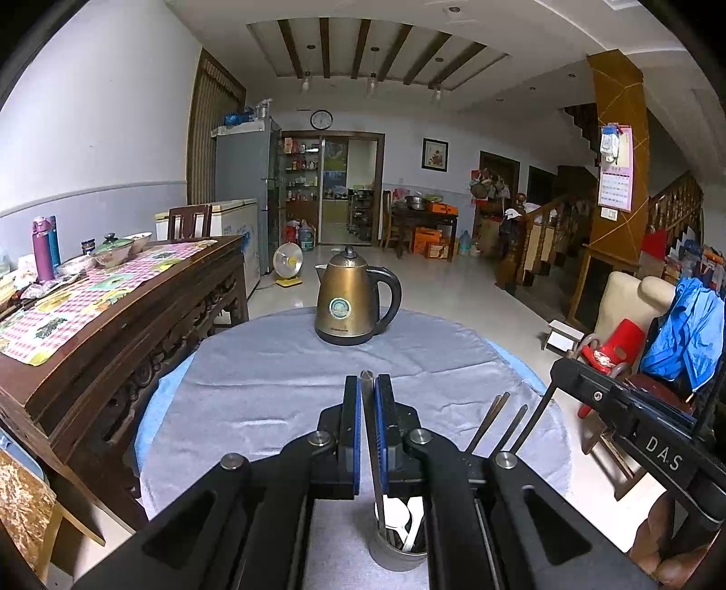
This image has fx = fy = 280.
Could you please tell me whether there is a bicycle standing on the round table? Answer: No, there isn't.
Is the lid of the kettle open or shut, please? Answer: It is shut.
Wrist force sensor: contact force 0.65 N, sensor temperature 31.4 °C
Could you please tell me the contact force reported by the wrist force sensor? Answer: The wrist force sensor reports a contact force of 0.65 N.
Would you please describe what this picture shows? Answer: A black gripper reaches over a holder of utensils on a cloth-covered round table with a kettle, in a large room with a carved wooden sideboard and a staircase.
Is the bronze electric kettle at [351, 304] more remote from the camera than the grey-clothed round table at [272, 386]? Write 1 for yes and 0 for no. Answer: 1
